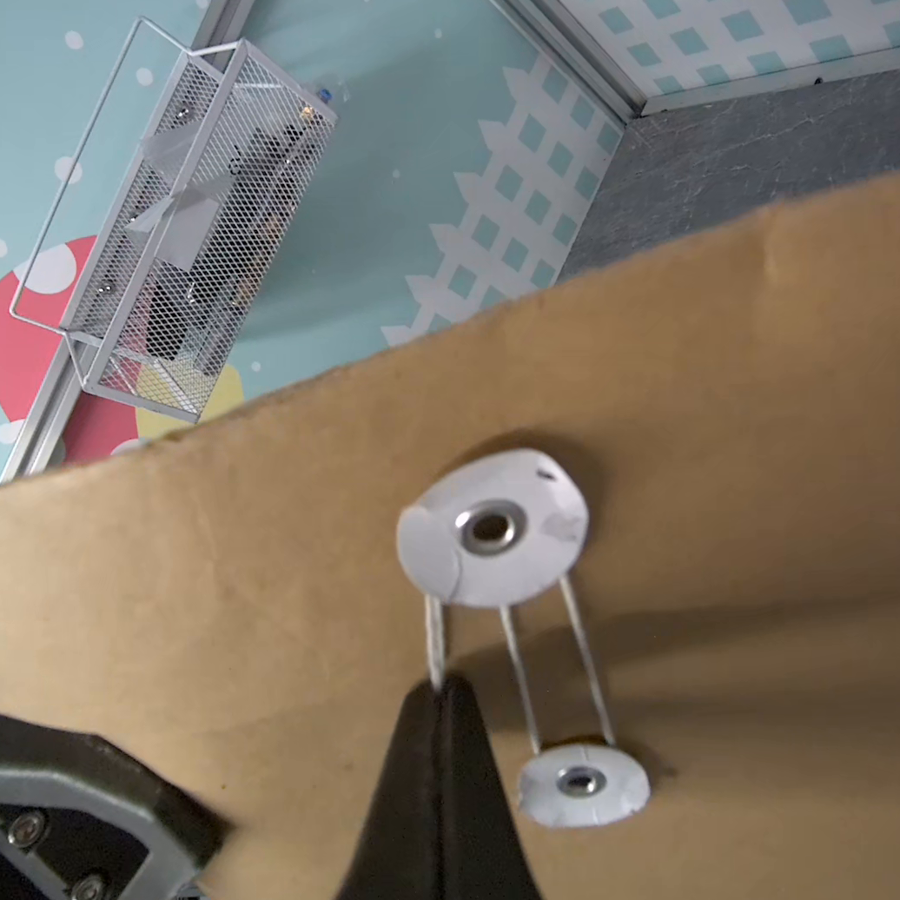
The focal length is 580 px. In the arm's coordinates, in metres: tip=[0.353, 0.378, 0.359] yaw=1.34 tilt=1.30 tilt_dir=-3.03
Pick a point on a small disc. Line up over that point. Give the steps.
Small disc: at (583, 783)
Spot straight below the gripper: (504, 748)
Gap right in the picture: about 0.008 m
Gap up in the picture: about -0.004 m
Picture right, in the arm's axes = (cos(yaw), sin(yaw)) = (cos(1.34), sin(1.34)) = (0.229, 0.973)
Picture up, in the arm's axes = (-sin(yaw), cos(yaw)) = (-0.973, 0.229)
Move = gap right * picture right + gap up * picture up = 0.008 * (0.229, 0.973) + (-0.004) * (-0.973, 0.229) = (0.006, 0.007) m
Target = tip + move = (0.353, 0.378) + (0.006, 0.007) = (0.359, 0.385) m
Distance to move = sqrt(0.006^2 + 0.007^2) = 0.009 m
Lined up before the move (within 0.02 m)? 0.009 < 0.02, so yes
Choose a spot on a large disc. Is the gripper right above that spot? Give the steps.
Large disc: at (491, 527)
Spot straight below the gripper: (504, 748)
Gap right in the picture: about 0.033 m, after correcting for the viewing angle (in raw pixels, the point is left of the landing spot)
Gap up in the picture: about 0.016 m
Picture right, in the arm's axes = (cos(yaw), sin(yaw)) = (cos(1.34), sin(1.34)) = (0.229, 0.973)
Picture up, in the arm's axes = (-sin(yaw), cos(yaw)) = (-0.973, 0.229)
Move = gap right * picture right + gap up * picture up = 0.033 * (0.229, 0.973) + 0.016 * (-0.973, 0.229) = (-0.008, 0.036) m
Target = tip + move = (0.353, 0.378) + (-0.008, 0.036) = (0.345, 0.414) m
Distance to move = sqrt((-0.008)^2 + 0.036^2) = 0.037 m
Lined up (within 0.02 m)? 0.037 >= 0.02, so no
